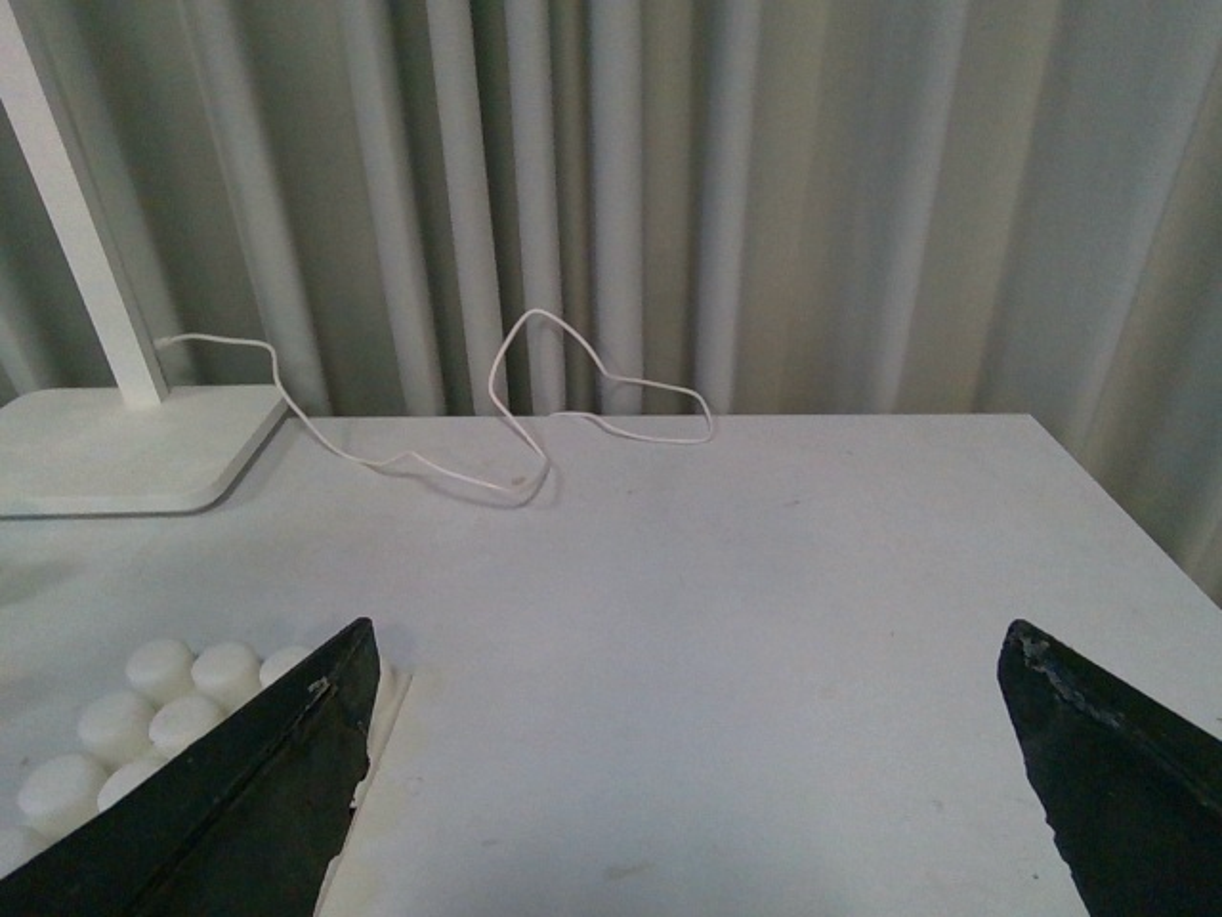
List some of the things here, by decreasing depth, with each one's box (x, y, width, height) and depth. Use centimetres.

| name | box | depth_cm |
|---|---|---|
| gray curtain | [0, 0, 1222, 600] | 53.9 |
| white lamp stand | [0, 0, 284, 518] | 51.0 |

